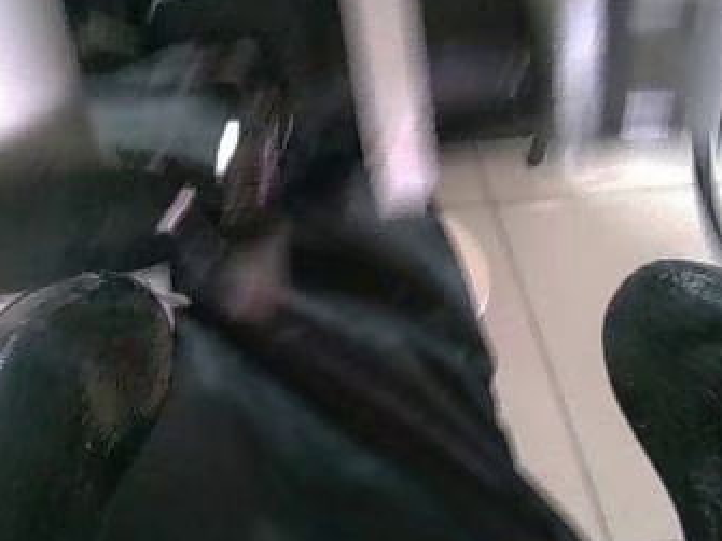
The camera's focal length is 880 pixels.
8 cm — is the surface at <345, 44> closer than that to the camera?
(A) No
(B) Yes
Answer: (A)
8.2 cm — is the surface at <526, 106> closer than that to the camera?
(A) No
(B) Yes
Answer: (A)
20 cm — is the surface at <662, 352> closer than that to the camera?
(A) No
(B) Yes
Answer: (B)
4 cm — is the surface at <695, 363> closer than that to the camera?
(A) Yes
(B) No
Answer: (B)
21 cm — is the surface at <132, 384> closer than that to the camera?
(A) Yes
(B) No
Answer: (A)
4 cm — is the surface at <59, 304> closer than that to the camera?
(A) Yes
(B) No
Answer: (B)
